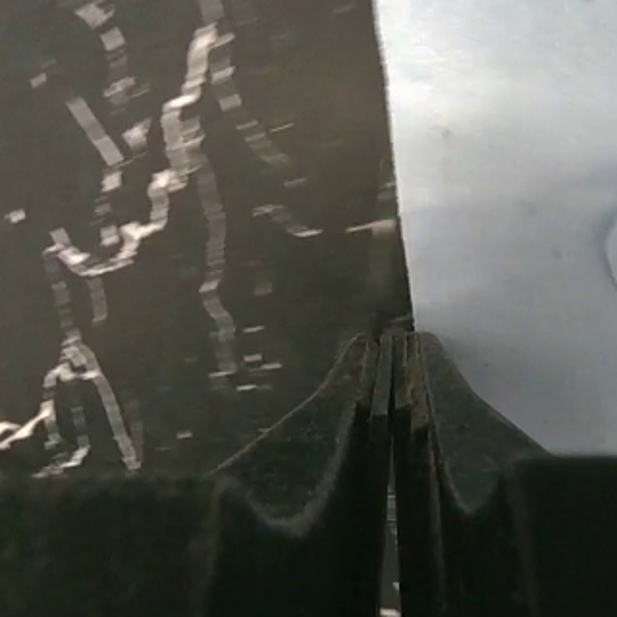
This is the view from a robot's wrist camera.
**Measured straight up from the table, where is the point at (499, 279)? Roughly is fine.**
The point at (499, 279) is 0 cm above the table.

